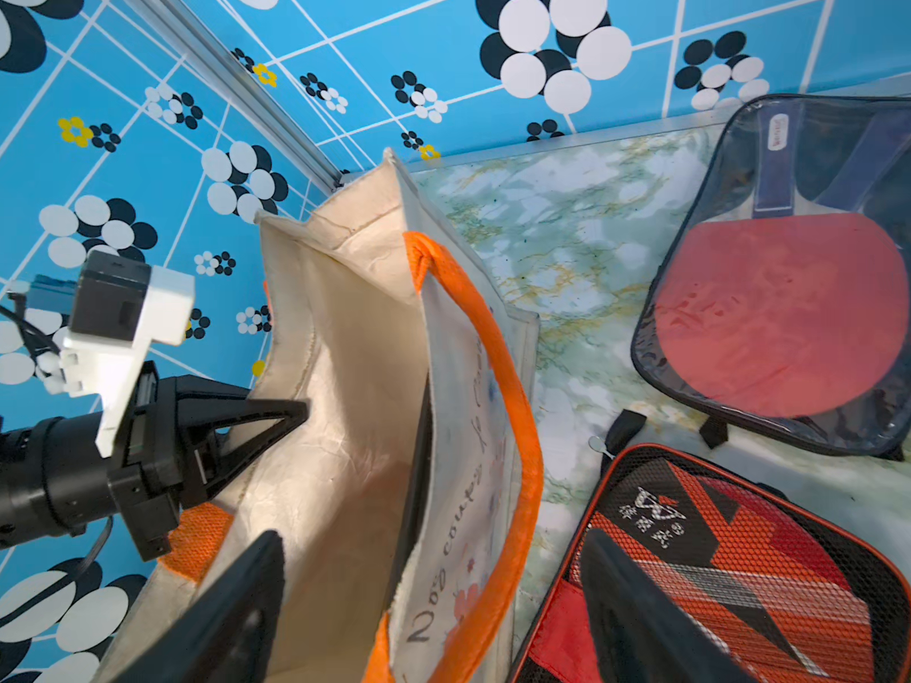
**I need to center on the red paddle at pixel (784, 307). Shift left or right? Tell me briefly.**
I'm going with right.

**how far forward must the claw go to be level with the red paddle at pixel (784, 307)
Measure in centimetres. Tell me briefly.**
About 21.6 centimeters along the axis.

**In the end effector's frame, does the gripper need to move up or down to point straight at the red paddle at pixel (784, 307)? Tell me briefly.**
You'd move down.

